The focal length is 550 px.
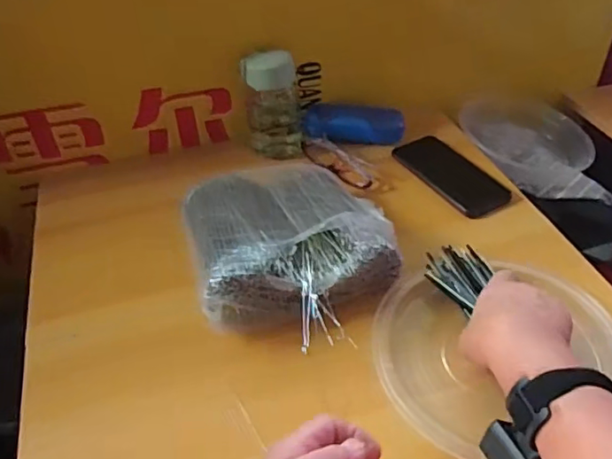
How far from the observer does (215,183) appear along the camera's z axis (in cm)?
62.5

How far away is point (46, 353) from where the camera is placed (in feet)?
1.744

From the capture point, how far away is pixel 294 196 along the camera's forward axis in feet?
2.014

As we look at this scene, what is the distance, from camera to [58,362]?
524 millimetres

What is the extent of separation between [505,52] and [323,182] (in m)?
0.550

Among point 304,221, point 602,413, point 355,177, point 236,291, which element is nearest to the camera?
point 602,413

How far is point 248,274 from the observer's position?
0.515 metres

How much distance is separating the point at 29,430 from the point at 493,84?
90.7cm

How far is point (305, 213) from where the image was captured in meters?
0.594

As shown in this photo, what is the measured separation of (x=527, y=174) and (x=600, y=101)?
219 mm

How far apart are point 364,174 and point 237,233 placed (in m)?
0.222

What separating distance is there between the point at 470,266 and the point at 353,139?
0.291 meters

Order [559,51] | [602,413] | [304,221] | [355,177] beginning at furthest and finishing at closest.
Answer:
[559,51] → [355,177] → [304,221] → [602,413]

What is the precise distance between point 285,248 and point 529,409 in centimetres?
25.7

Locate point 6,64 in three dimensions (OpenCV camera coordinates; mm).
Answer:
(-401, -222, 761)

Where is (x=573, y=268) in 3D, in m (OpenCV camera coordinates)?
(0.300, 0.043, 0.606)

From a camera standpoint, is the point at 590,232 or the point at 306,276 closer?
the point at 306,276

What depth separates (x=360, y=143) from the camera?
2.511 feet

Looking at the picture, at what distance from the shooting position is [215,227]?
1.853ft

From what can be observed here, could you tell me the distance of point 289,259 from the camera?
1.730 ft

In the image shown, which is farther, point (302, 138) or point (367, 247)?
point (302, 138)

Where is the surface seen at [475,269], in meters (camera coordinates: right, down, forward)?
(0.167, 0.040, 0.537)

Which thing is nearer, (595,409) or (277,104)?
(595,409)
